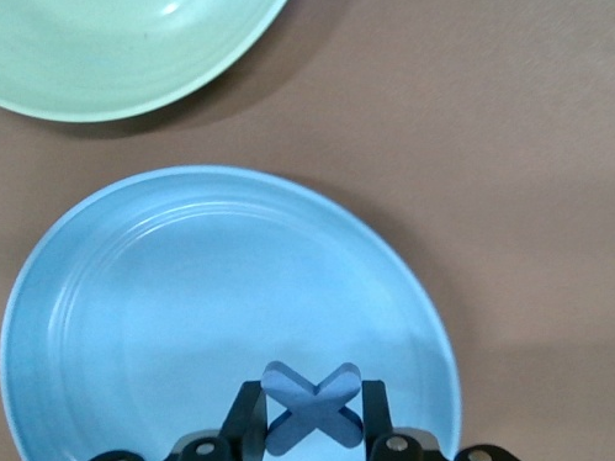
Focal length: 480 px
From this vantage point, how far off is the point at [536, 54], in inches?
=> 7.1 in.
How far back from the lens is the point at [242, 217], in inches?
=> 8.3 in.
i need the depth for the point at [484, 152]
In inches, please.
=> 7.5 in.
